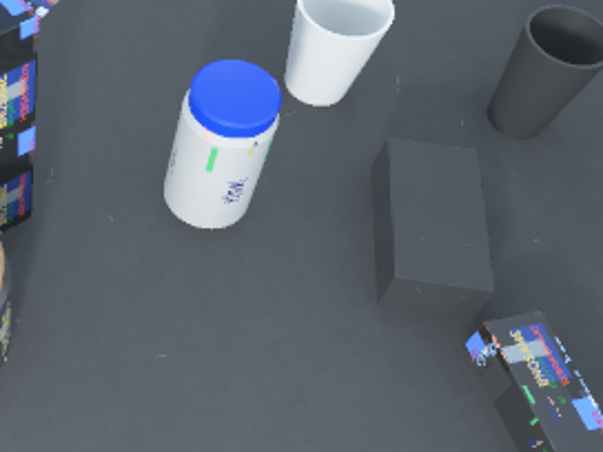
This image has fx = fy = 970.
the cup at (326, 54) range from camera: 76.7 cm.
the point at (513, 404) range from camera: 68.7 cm.
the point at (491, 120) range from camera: 85.6 cm.
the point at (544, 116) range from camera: 82.7 cm.
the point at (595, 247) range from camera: 80.8 cm.
